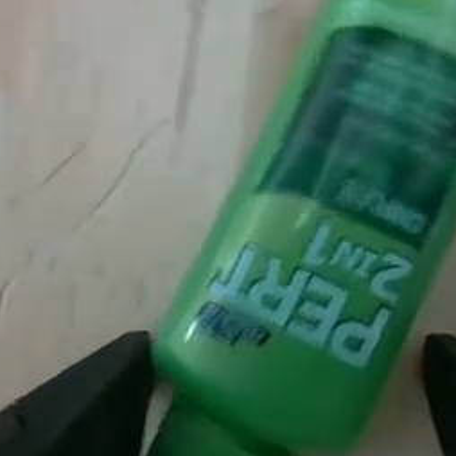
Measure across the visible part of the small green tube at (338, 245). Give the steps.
Real size ≈ 3.2 cm
Edge pixels: (233, 190), (427, 291)
Size in the image = √((427 - 233)² + (291 - 190)²) = 219 px
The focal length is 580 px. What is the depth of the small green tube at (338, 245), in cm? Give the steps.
Depth = focal length × real size / size in the image = 580 × 3.2 / 219 = 8.5 cm
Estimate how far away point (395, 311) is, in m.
0.08
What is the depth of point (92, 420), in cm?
7.6
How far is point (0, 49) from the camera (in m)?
0.11
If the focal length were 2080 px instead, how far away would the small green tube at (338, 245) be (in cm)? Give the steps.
Depth = focal length × real size / size in the image = 2080 × 3.2 / 219 = 30.4 cm
